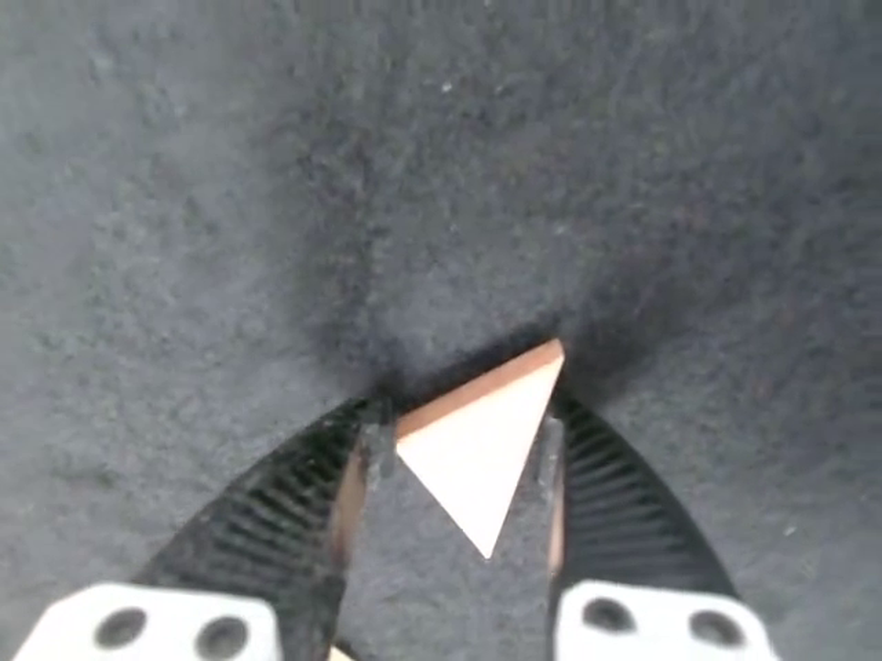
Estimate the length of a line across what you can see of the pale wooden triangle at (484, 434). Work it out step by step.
True size ~ 2.2 cm
Edge pixels: (416, 409), (529, 451)
Size in the image = sqrt((529 - 416)**2 + (451 - 409)**2) = 121 px
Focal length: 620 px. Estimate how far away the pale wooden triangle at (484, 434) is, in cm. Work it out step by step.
Distance = focal length * true size / size in the image = 620 * 2.2 / 121 = 11.3 cm
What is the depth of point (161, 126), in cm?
9.3
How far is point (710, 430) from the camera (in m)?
0.122
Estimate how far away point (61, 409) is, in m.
0.121
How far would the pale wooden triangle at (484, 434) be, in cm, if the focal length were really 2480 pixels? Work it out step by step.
Distance = focal length * true size / size in the image = 2480 * 2.2 / 121 = 45.1 cm
